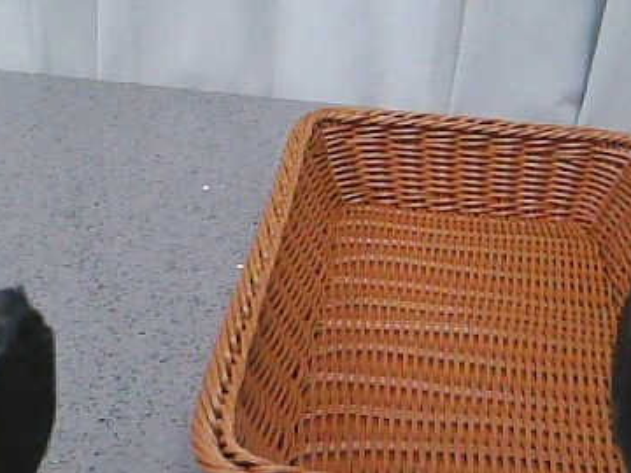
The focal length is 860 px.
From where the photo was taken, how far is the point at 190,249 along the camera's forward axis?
54.2 cm

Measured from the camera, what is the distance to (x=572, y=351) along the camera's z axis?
1.500ft

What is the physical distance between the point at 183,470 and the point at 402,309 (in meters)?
0.153

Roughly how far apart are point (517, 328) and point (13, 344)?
409 mm

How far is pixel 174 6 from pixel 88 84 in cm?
10.9

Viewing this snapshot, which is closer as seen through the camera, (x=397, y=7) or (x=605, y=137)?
(x=605, y=137)

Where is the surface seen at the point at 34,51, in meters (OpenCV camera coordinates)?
(-0.246, -0.163, 0.760)

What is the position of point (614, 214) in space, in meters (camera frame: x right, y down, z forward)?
(0.193, -0.014, 0.549)

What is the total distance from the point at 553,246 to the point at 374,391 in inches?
7.49

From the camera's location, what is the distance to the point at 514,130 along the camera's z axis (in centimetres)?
56.6

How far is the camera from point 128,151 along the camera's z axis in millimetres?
657

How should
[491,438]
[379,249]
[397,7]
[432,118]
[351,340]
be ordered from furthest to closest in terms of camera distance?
[397,7] > [432,118] > [379,249] > [351,340] > [491,438]

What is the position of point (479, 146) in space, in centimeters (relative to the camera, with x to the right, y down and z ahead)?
(11.0, -6.0, 56.9)

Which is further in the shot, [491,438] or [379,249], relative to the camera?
[379,249]

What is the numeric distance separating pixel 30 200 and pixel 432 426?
0.322 metres

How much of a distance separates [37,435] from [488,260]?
45.4 cm

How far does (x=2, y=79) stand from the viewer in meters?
0.759

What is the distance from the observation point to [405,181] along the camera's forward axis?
0.580 metres

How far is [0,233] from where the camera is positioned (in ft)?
1.789

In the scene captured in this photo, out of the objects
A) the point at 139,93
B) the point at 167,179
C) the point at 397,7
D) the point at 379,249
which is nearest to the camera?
the point at 379,249

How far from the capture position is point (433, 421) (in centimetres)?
40.6

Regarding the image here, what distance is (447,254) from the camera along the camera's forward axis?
532 mm

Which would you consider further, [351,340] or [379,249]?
[379,249]
